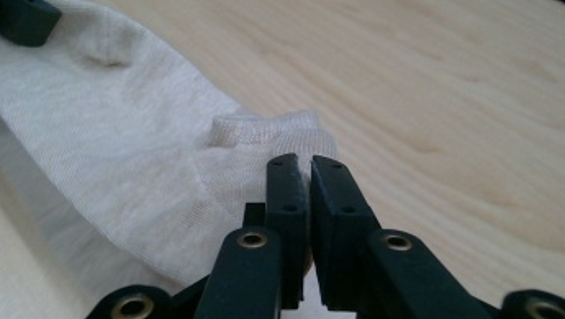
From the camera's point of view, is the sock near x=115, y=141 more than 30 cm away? no
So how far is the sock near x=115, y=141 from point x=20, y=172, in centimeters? 6 cm
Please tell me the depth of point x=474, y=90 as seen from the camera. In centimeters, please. 27 cm
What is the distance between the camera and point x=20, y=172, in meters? 0.17 m
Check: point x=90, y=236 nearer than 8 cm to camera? no
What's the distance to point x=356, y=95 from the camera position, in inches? 10 in
